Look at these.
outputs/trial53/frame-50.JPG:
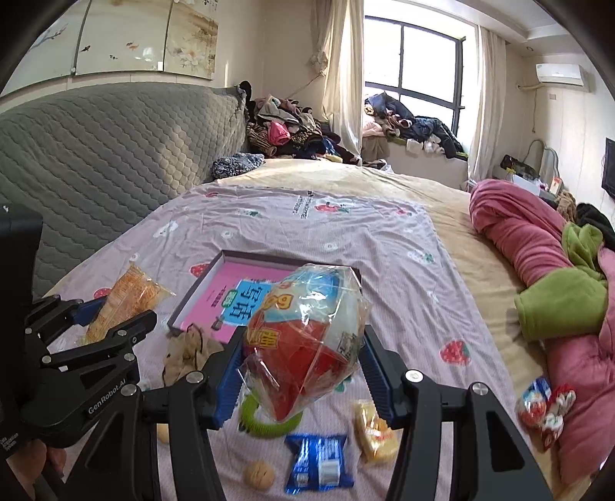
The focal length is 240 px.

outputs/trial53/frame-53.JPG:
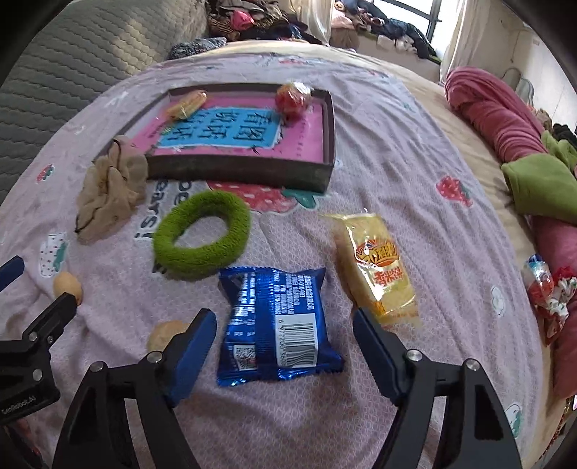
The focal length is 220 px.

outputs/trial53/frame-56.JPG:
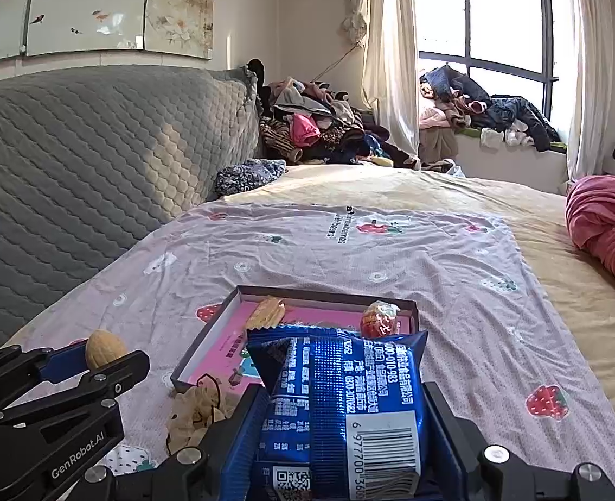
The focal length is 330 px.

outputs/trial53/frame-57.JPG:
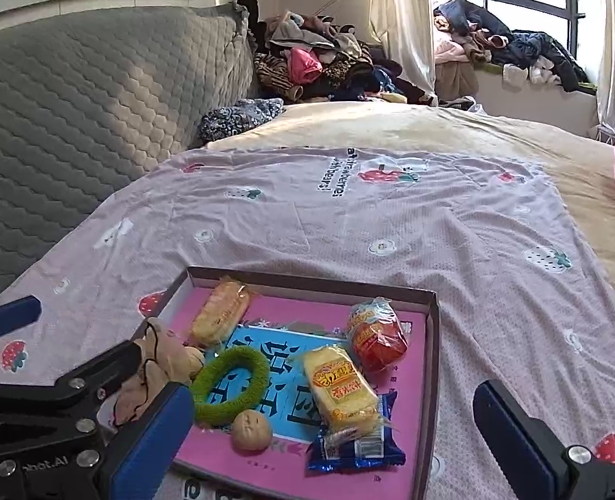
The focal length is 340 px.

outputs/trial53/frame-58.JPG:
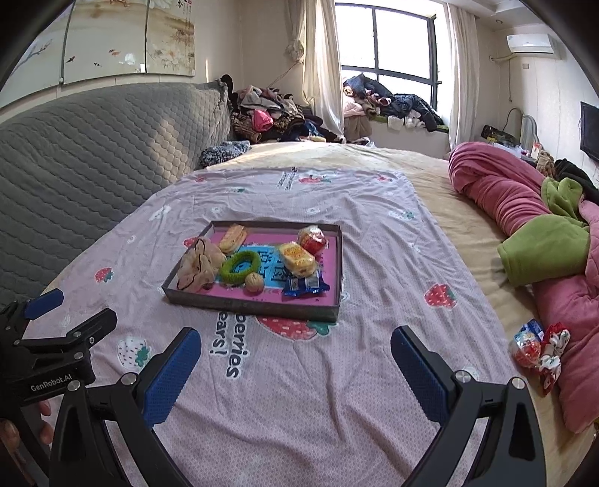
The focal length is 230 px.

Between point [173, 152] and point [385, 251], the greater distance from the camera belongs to point [173, 152].
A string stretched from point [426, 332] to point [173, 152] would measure 126.4 cm.
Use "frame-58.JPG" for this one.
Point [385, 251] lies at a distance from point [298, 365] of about 29.7 cm.
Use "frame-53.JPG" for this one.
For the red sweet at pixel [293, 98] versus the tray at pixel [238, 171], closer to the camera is the tray.
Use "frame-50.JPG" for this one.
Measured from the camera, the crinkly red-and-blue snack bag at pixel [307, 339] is 8.5 cm away.
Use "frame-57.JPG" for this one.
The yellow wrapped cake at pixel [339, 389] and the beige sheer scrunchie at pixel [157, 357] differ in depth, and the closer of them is the yellow wrapped cake.
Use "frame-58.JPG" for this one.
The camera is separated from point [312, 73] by 188.1 cm.
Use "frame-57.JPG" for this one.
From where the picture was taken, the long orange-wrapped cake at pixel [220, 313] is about 34.6 cm away.
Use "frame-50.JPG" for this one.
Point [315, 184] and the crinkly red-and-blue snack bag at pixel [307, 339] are 106.9 cm apart.
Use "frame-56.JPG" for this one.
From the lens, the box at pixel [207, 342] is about 46.7 cm away.
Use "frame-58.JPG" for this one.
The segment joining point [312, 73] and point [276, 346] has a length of 268.3 cm.
